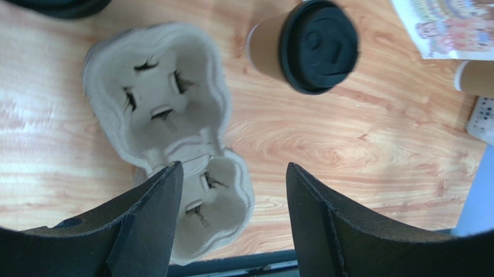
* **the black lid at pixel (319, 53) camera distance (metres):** 0.259
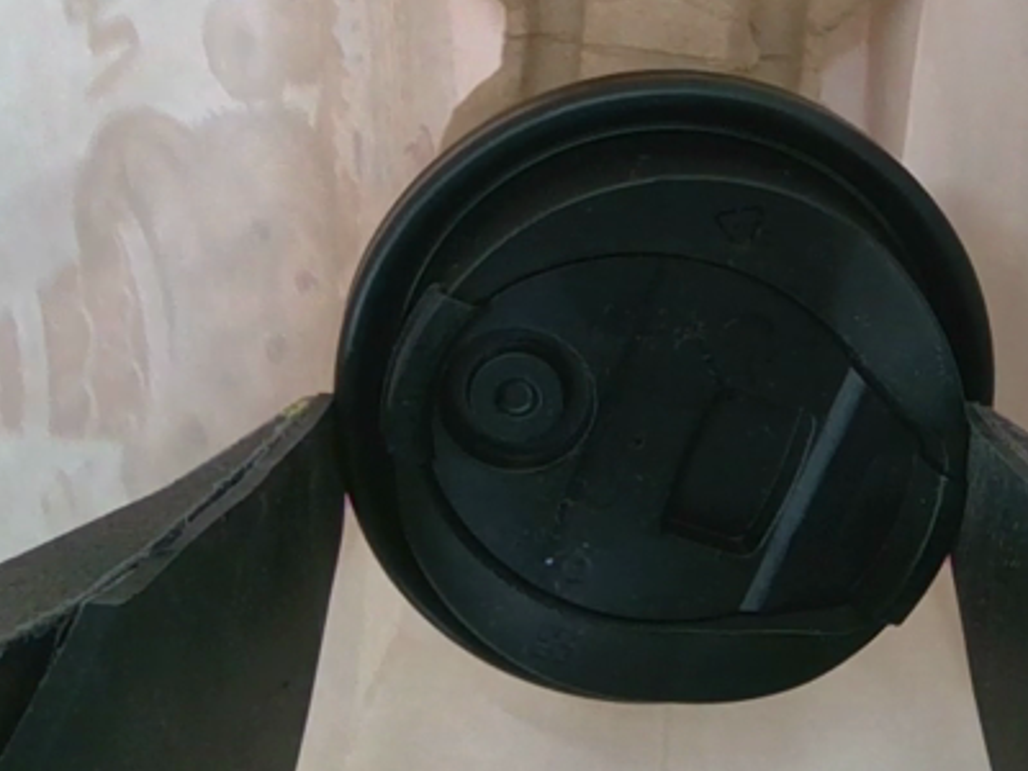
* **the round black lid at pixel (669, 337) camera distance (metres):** 0.127
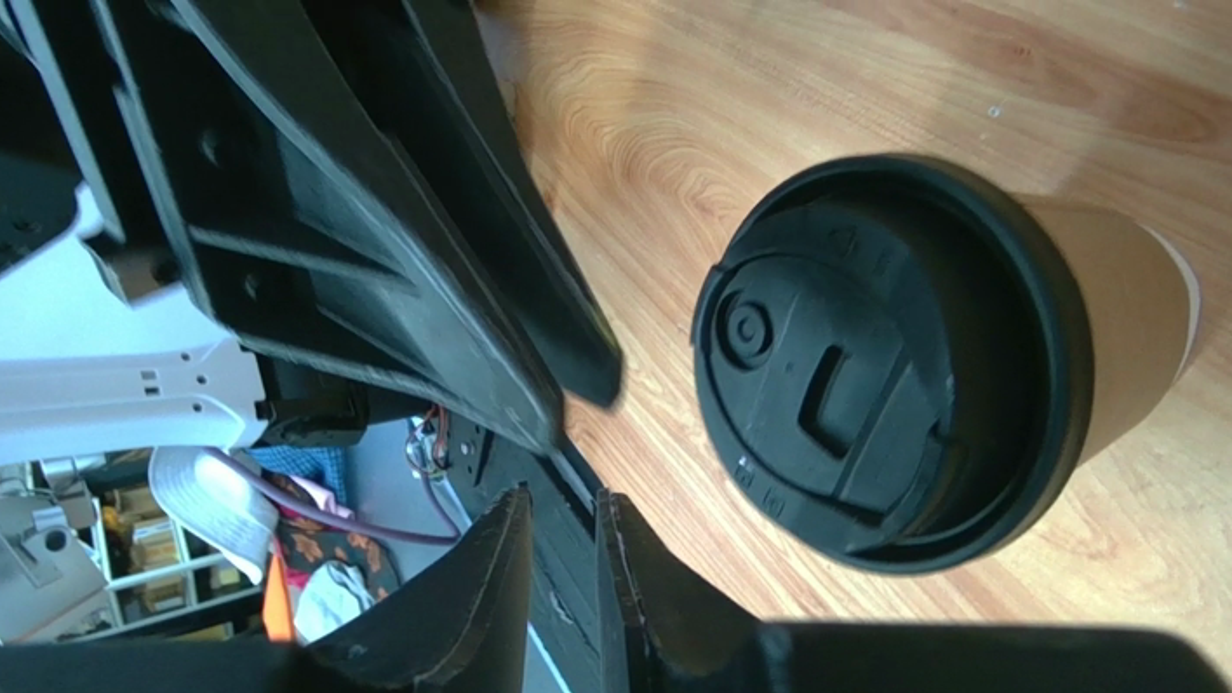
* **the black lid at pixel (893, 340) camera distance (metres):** 0.136
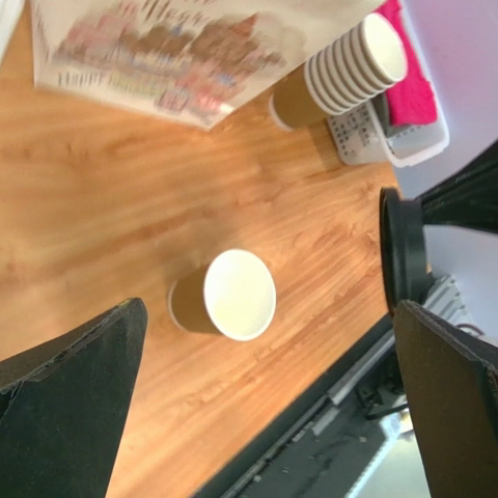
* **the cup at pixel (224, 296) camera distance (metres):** 0.436
